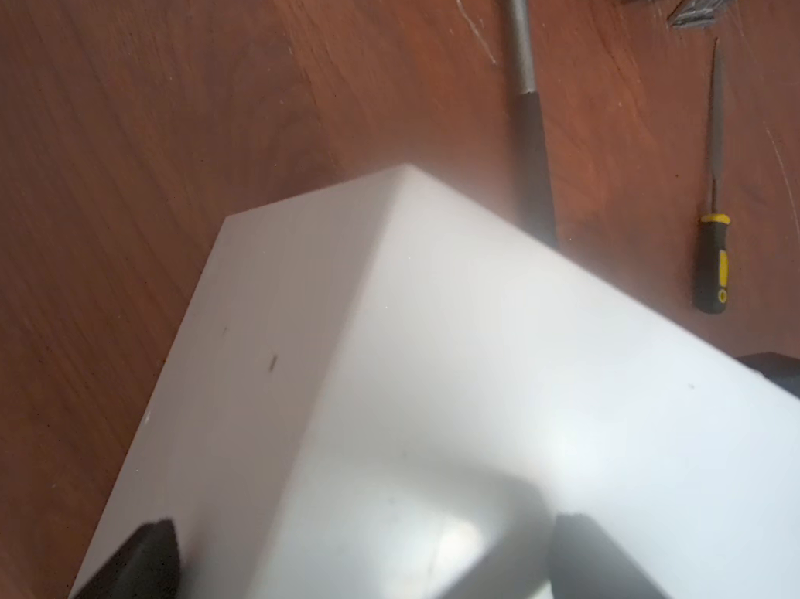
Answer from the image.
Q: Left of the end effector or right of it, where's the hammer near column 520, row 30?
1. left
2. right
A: 2
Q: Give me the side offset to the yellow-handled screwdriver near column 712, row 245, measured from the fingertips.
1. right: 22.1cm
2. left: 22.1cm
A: 1
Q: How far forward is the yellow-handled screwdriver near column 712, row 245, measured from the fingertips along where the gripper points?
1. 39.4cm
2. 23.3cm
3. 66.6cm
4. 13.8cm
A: 2
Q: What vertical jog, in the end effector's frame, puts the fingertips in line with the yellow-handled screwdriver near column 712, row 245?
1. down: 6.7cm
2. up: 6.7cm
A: 1
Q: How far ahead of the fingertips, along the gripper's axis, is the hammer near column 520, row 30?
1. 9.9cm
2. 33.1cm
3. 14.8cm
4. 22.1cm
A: 4
